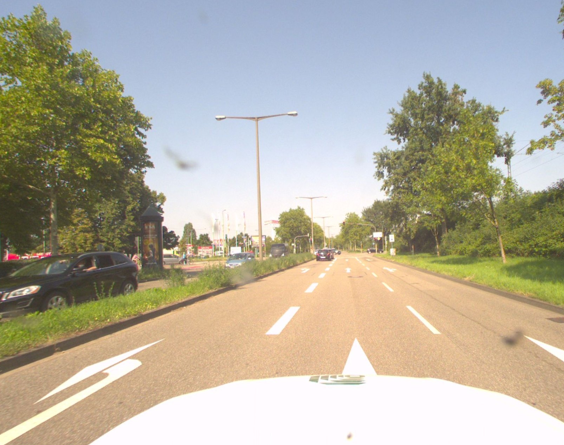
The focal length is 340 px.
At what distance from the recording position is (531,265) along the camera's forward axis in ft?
43.6

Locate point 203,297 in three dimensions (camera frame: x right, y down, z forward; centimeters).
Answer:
(-227, 226, 1061)

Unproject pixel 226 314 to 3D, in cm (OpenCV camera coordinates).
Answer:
(-122, 211, 806)

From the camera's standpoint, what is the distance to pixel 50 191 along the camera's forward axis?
20.4 meters

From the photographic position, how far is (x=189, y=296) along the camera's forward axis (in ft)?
34.3

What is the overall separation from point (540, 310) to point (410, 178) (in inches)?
1270

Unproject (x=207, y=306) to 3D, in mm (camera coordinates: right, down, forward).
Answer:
(-1920, 2259, 9505)

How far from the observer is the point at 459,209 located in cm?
1767

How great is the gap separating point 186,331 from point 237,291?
5970 millimetres

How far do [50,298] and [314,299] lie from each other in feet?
21.4

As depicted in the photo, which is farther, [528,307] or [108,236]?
[108,236]

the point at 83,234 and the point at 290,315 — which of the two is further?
the point at 83,234

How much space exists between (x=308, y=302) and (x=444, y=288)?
5.41m

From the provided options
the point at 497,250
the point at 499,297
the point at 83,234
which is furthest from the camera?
the point at 83,234

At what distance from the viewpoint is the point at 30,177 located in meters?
22.5

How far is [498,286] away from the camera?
9.95 meters

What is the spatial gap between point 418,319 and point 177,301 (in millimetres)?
6186

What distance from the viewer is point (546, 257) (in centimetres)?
1677

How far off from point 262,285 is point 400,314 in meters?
8.08

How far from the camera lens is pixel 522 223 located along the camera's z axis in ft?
80.8

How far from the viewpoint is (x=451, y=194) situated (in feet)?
66.2

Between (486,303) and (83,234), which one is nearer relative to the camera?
(486,303)

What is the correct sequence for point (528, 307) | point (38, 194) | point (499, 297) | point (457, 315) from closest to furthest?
point (457, 315) → point (528, 307) → point (499, 297) → point (38, 194)
